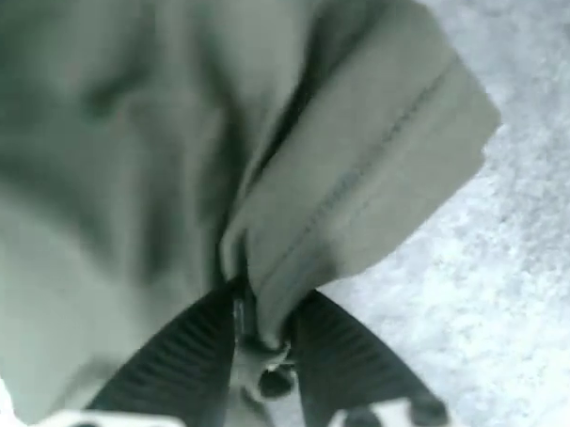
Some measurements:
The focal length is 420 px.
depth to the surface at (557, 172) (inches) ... 5
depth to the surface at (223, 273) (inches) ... 6
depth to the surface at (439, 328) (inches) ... 7
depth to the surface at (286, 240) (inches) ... 6
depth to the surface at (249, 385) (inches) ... 6
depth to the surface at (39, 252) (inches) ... 6
